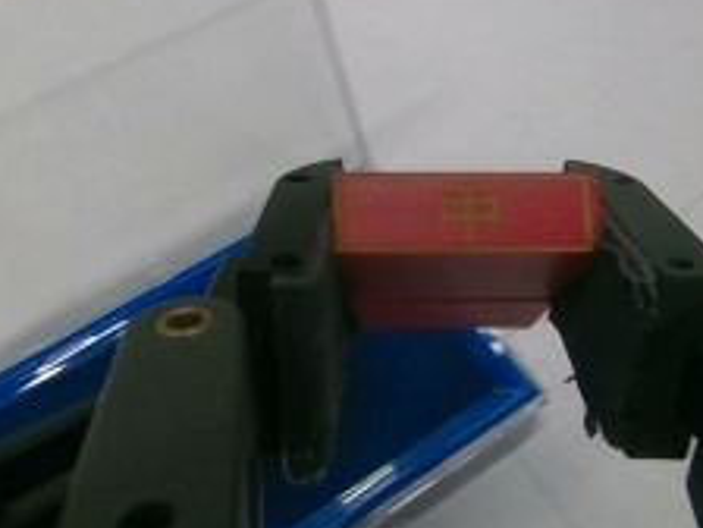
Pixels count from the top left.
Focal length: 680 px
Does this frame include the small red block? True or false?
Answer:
True
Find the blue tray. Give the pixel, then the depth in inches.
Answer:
(415, 425), 6.6 inches
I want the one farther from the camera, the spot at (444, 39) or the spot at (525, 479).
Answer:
The spot at (444, 39)
